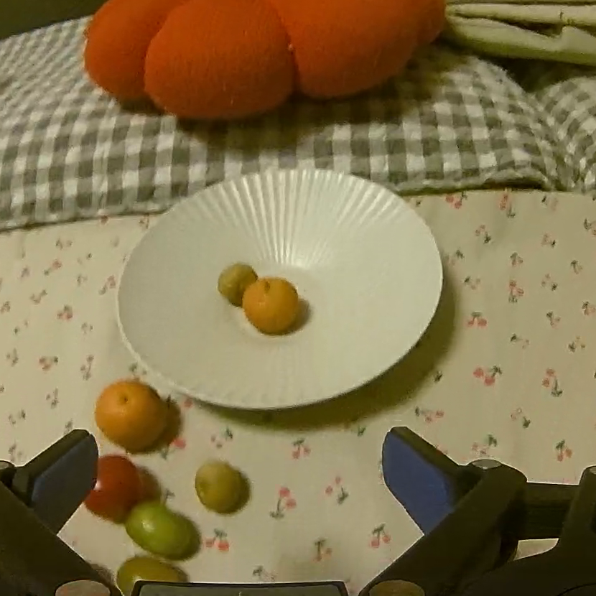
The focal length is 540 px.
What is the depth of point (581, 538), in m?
0.06
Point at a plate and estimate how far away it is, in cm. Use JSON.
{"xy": [357, 254], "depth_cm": 37.5}
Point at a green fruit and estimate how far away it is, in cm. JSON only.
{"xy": [154, 526], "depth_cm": 26.2}
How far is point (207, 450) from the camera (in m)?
0.31
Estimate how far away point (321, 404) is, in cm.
31.6
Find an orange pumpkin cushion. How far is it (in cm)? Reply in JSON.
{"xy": [222, 36], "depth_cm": 39.4}
